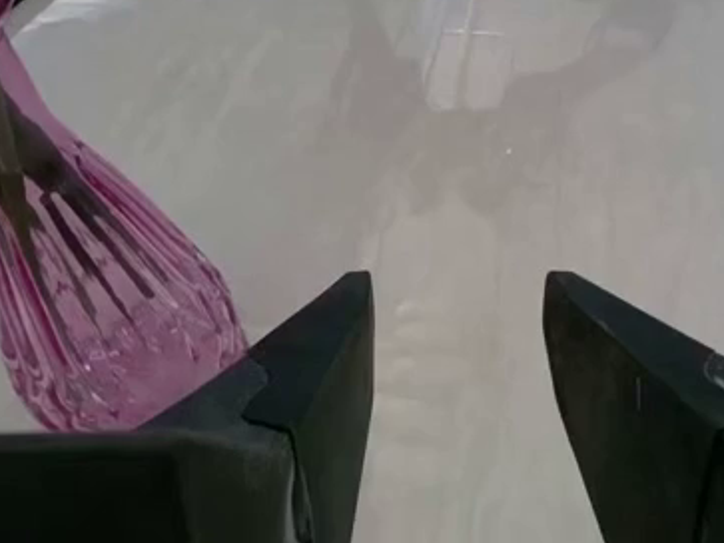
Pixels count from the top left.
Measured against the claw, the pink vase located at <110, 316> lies left.
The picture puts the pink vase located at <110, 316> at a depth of 0.172 metres.
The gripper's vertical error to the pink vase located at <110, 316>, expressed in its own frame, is 0.034 metres down.
